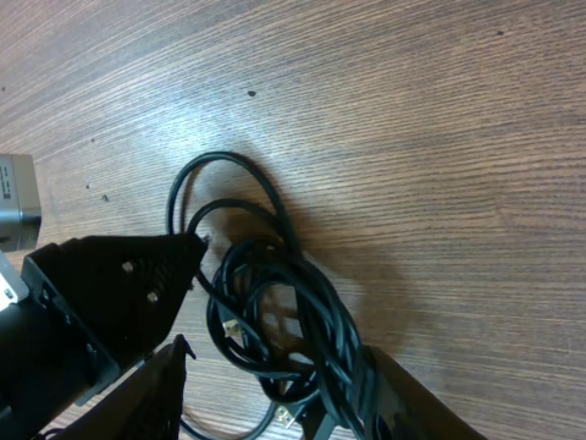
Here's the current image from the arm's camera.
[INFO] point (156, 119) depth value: 29 cm
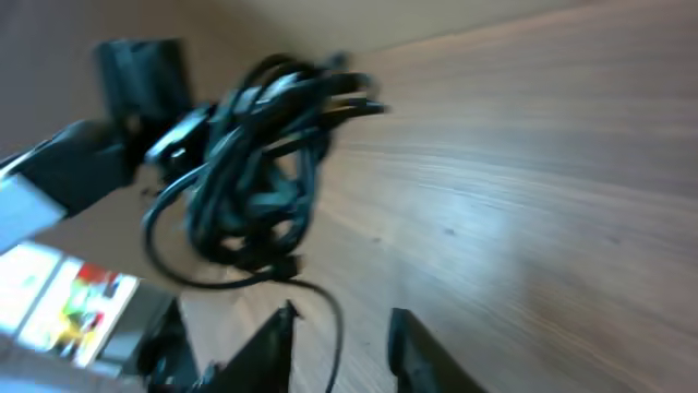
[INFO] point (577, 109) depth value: 38 cm
